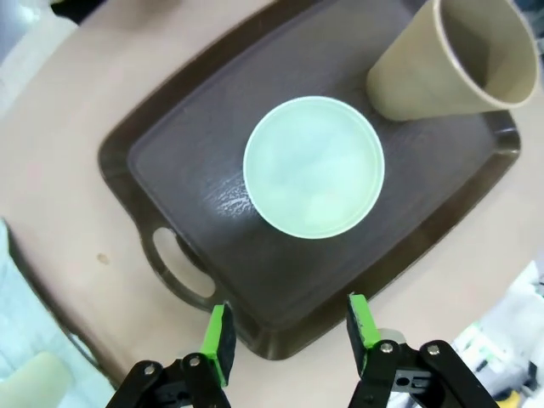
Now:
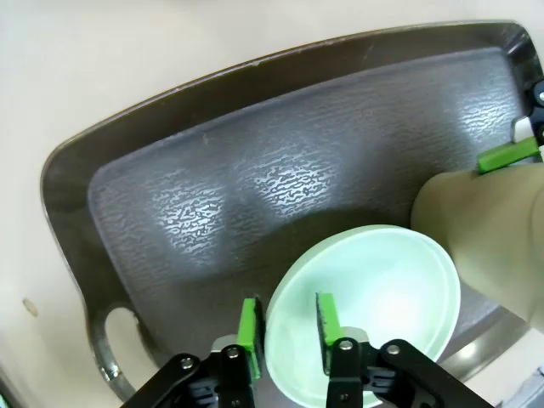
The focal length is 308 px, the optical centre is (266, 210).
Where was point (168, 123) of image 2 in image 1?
[158, 105]
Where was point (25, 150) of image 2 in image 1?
[80, 149]
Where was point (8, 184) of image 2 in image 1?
[74, 173]
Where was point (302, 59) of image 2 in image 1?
[221, 40]
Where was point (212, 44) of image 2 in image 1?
[168, 53]
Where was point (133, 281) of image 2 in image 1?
[164, 204]
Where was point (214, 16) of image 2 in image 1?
[164, 37]
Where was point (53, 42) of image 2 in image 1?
[77, 86]
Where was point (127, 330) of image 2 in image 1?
[169, 239]
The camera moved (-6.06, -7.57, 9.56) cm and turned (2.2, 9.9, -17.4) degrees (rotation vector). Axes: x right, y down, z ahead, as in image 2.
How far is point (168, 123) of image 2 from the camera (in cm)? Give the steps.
In image 1: (158, 105)
Lens distortion: too large to triangulate
Estimated depth ≈ 16.5 cm
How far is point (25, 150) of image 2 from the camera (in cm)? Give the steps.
In image 1: (80, 149)
Lens distortion: too large to triangulate
Estimated depth ≈ 14.4 cm
